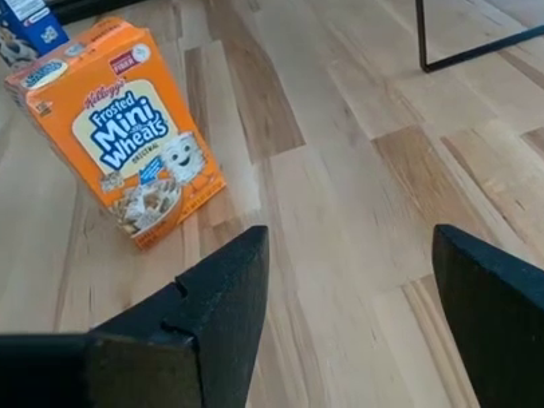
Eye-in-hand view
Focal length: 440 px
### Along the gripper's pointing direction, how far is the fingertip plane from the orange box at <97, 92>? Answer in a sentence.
The gripper's remaining advance to be level with the orange box at <97, 92> is 13.3 centimetres.

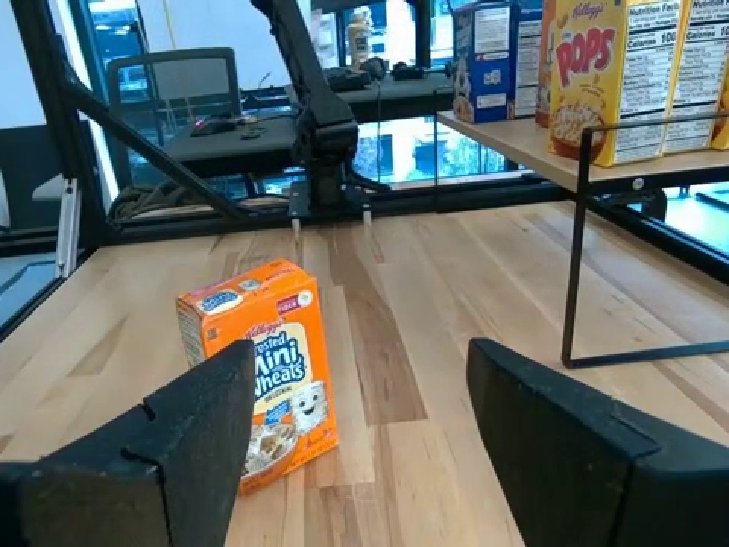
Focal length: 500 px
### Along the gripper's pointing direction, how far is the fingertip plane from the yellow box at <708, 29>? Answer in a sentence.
The gripper's remaining advance to be level with the yellow box at <708, 29> is 25.9 centimetres.

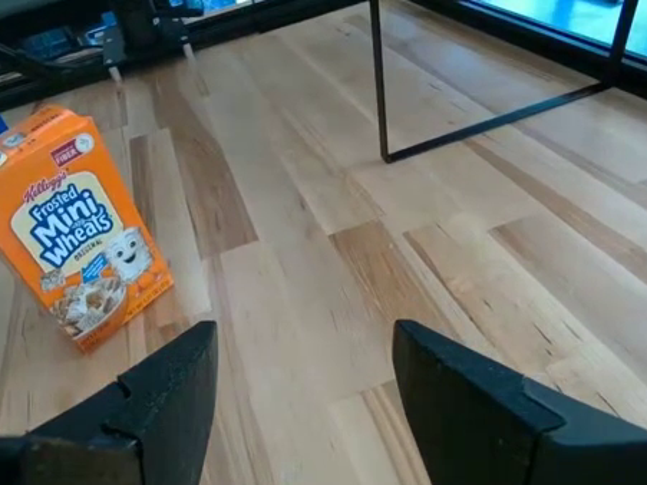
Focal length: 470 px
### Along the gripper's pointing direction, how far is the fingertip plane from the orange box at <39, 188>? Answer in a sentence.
The gripper's remaining advance to be level with the orange box at <39, 188> is 13.3 centimetres.

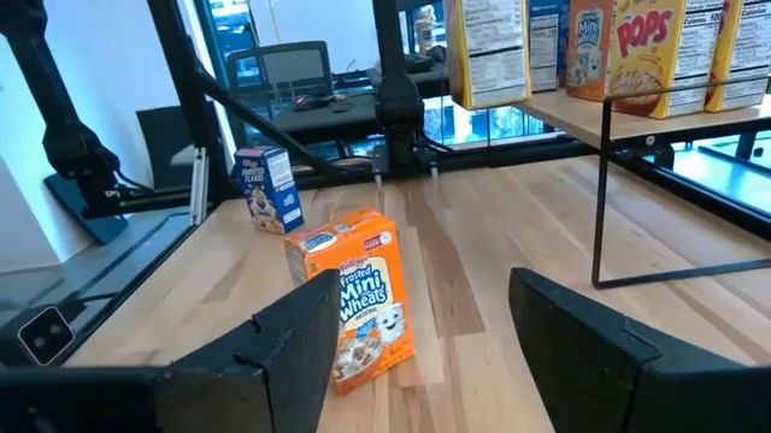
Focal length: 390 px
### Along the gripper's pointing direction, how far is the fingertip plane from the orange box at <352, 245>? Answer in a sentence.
The gripper's remaining advance to be level with the orange box at <352, 245> is 15.2 centimetres.

